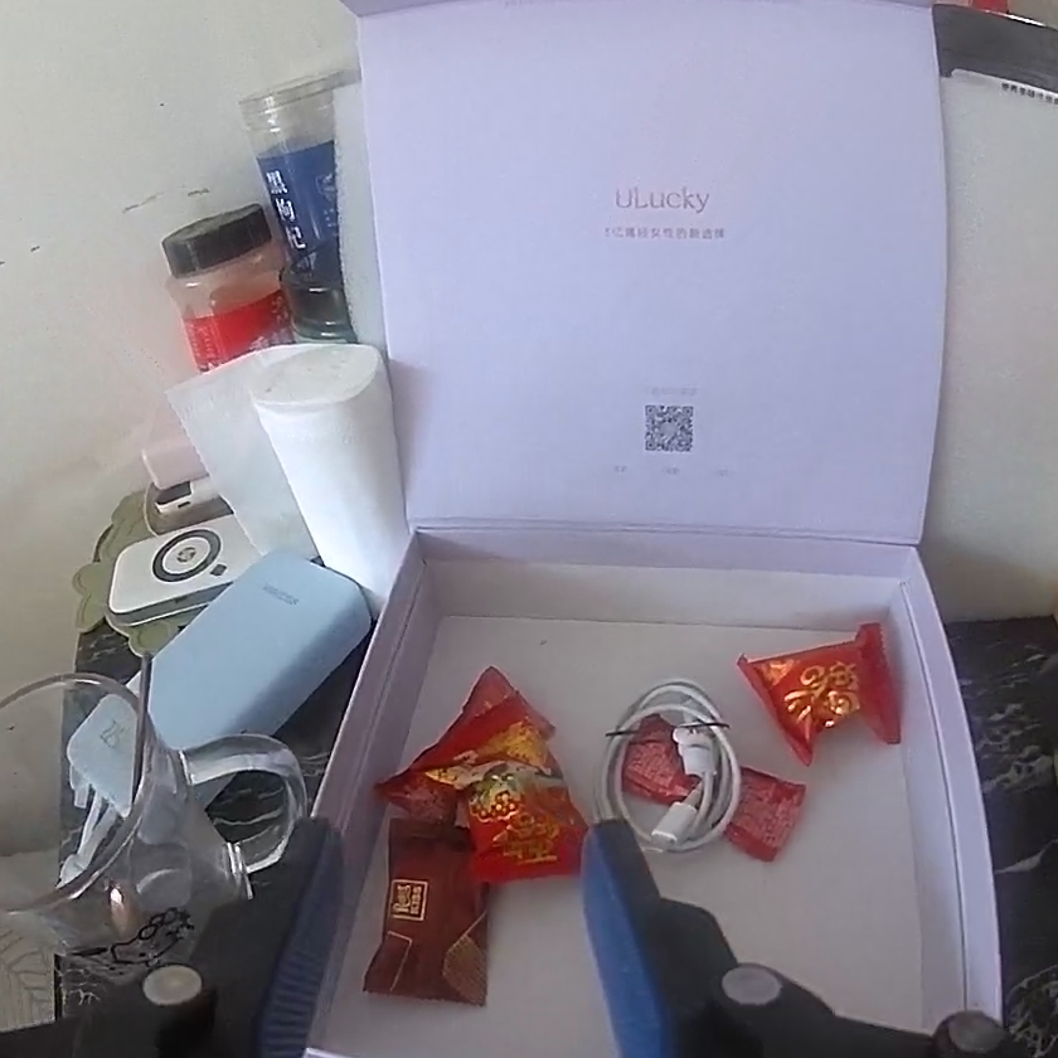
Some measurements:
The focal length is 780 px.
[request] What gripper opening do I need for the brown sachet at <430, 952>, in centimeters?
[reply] 3.6
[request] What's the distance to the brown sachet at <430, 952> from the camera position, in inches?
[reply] 9.9
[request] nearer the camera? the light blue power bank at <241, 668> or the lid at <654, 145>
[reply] lid
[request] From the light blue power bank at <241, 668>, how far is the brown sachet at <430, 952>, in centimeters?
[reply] 15.4
